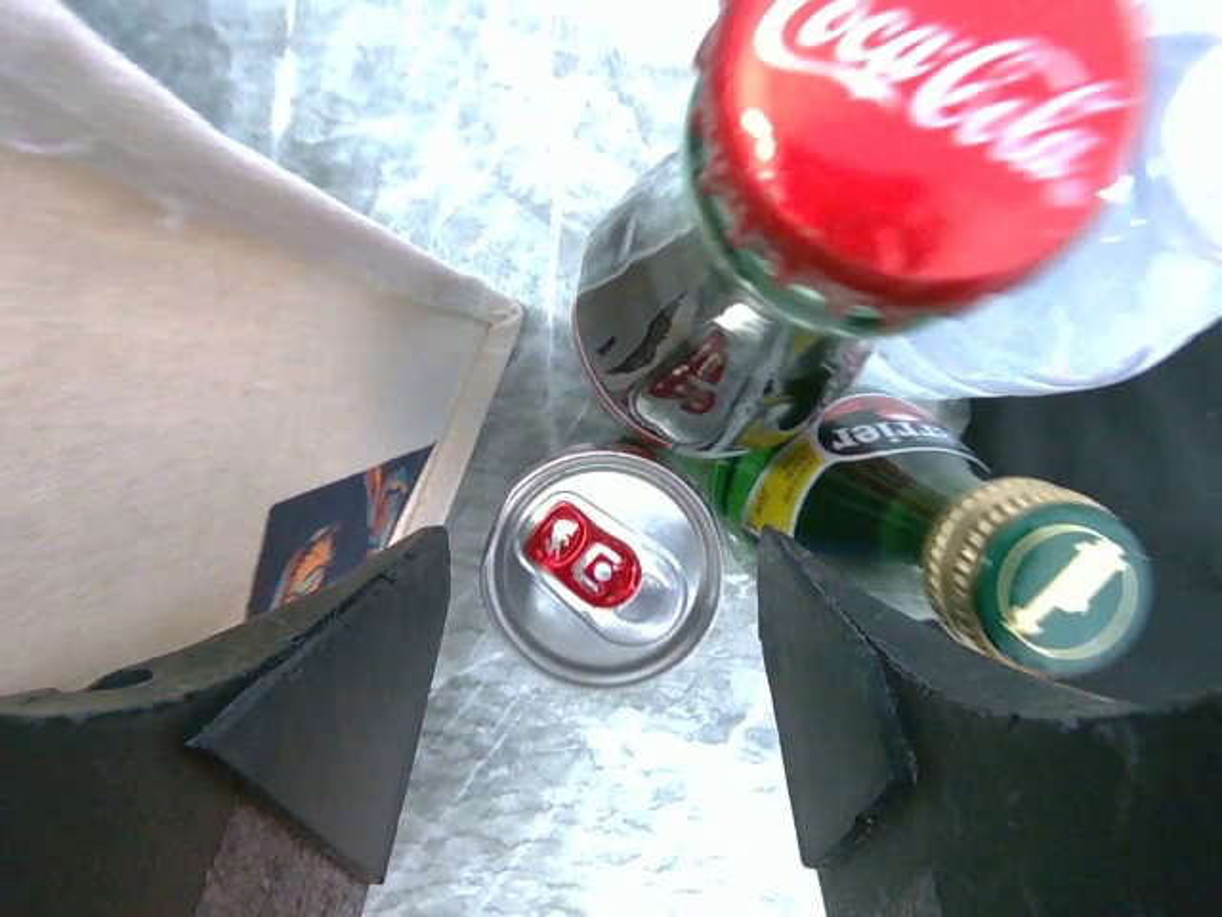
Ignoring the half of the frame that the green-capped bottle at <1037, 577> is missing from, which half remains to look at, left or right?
right
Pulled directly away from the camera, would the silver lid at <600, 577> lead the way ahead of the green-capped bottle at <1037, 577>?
yes
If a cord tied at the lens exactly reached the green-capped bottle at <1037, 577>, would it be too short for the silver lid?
yes
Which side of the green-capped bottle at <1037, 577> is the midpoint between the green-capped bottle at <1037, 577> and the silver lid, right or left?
left
